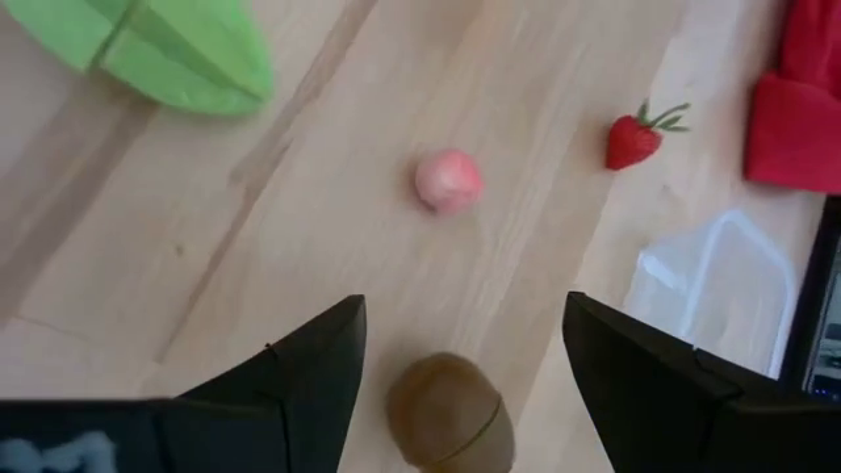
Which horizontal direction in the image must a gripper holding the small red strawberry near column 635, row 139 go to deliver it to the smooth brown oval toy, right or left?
Left.
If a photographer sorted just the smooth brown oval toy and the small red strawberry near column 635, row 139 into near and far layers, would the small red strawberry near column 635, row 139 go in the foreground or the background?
The background.
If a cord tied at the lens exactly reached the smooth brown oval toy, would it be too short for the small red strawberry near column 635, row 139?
Yes.
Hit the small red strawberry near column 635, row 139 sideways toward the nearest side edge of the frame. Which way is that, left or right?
Right.
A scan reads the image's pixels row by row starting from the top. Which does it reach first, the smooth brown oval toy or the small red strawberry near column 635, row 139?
The small red strawberry.
